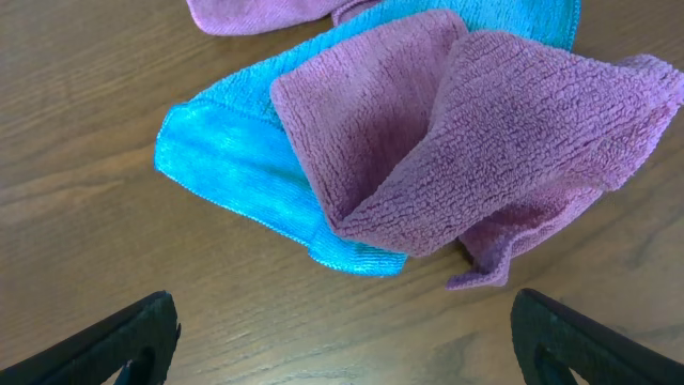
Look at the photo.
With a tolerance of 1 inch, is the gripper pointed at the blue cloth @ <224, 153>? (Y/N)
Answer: N
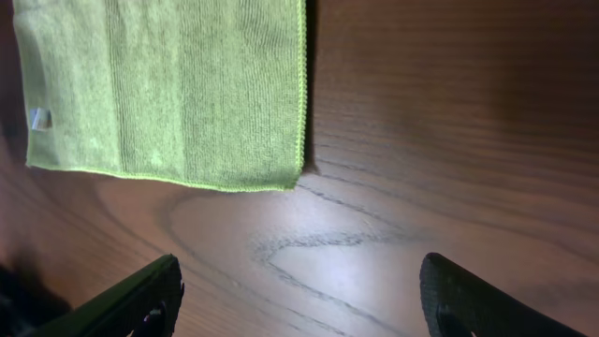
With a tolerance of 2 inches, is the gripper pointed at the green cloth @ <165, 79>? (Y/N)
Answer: N
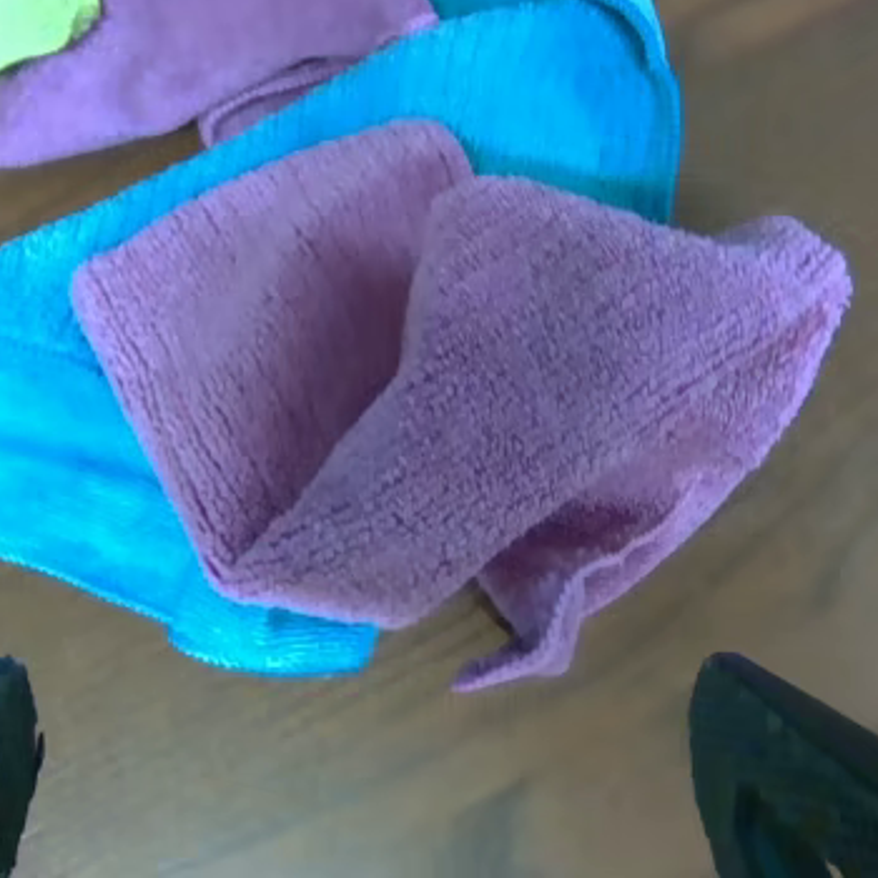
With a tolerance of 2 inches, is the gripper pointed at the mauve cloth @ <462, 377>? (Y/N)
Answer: Y
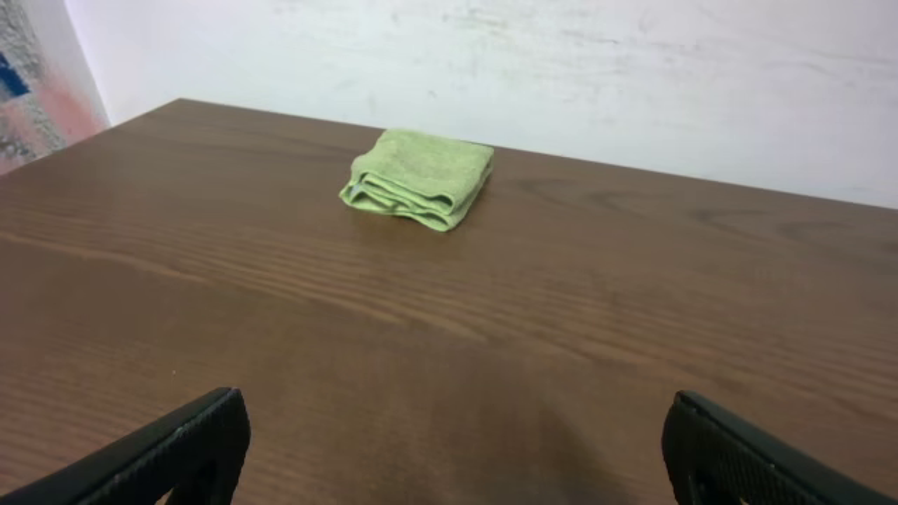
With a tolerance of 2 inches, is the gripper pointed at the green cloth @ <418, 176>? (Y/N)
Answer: N
